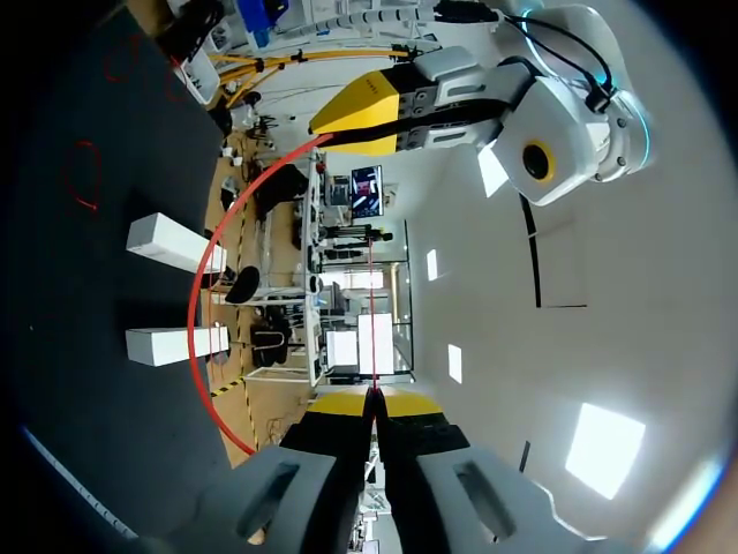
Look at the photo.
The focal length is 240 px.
> What distance separates the surface at (516, 341) from the camera?
It's about 2.02 metres away.
> What distance separates the surface at (392, 252) from the camera?
It's about 5.91 metres away.
> What distance separates the surface at (435, 203) from the camera?
It's about 4.59 metres away.
> What distance separates the surface at (230, 283) from the camera?
It's about 1.90 metres away.
> What distance separates the surface at (447, 209) from the camera?
It's about 3.86 metres away.
> What distance separates the surface at (303, 350) from the camera?
It's about 3.84 metres away.
